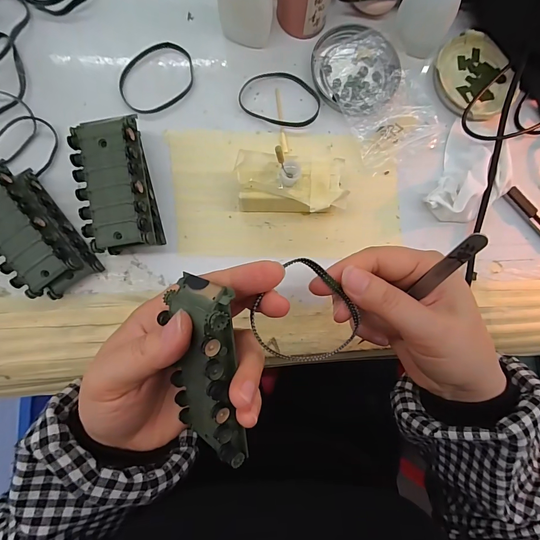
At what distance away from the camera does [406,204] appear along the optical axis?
0.955 feet

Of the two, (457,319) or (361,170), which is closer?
(457,319)

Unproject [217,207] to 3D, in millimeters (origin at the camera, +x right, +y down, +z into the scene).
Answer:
(-43, -51, 288)

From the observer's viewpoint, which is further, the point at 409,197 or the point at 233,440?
the point at 409,197

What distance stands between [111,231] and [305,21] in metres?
0.239

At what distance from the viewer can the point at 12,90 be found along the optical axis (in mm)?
294

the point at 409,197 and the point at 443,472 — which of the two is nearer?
the point at 443,472

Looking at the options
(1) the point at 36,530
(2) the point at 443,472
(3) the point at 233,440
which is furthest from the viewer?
(2) the point at 443,472

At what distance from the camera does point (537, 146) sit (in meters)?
0.304

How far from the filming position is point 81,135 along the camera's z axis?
24.9cm

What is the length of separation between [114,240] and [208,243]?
0.233ft

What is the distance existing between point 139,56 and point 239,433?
31.3 centimetres

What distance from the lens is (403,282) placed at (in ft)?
0.635

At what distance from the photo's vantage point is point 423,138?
0.294m

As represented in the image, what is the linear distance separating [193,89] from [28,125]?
0.132 metres

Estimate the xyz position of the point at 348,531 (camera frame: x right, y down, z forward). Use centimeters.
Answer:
(10.8, 35.9, 41.4)

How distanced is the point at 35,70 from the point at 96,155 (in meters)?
0.118

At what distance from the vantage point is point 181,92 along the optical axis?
0.301 metres

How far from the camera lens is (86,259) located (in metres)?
0.269

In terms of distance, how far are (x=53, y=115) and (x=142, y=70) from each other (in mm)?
81

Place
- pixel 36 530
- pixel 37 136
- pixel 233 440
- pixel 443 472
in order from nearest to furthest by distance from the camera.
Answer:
pixel 233 440
pixel 36 530
pixel 443 472
pixel 37 136

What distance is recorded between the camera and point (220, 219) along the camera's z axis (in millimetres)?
286

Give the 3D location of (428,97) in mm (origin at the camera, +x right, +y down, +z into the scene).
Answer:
(143, -153, 294)
